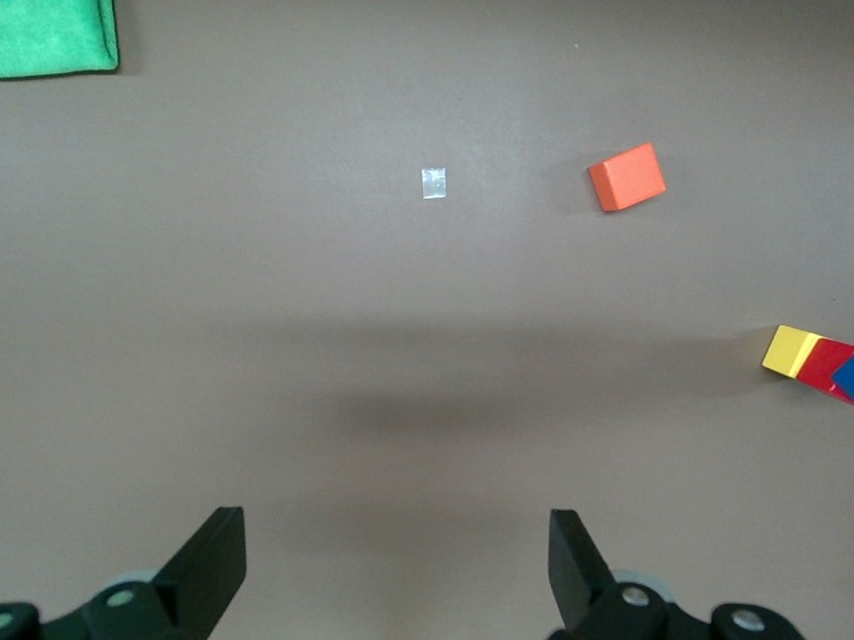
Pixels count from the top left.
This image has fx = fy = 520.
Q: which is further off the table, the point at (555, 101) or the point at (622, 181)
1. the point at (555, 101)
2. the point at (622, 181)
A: 2
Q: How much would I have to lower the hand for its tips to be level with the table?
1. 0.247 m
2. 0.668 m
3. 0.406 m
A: 3
